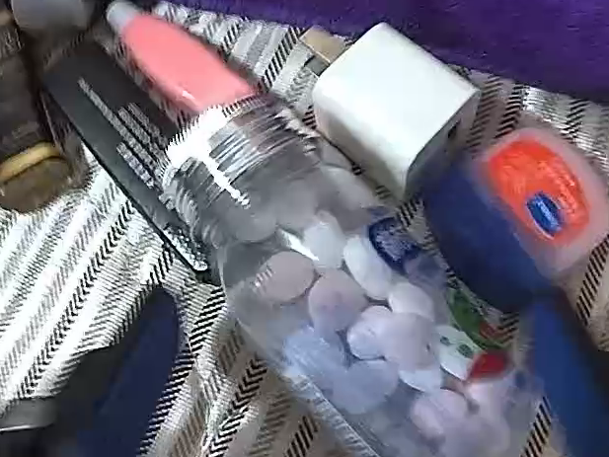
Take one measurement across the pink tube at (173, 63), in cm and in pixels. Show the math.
Physical span ≈ 1.7 cm
Edge pixels: (154, 87), (195, 38)
Apparent span = sqrt((195 - 154)^2 + (87 - 38)^2) = 64 px
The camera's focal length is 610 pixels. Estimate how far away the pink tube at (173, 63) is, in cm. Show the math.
Distance from the camera = focal length * physical span / apparent span = 610 * 1.7 / 64 = 16.2 cm
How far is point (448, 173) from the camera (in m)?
0.128
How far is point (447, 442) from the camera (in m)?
0.090
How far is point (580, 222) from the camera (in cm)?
12.3
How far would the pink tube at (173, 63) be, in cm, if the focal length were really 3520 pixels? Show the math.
Distance from the camera = focal length * physical span / apparent span = 3520 * 1.7 / 64 = 93.5 cm
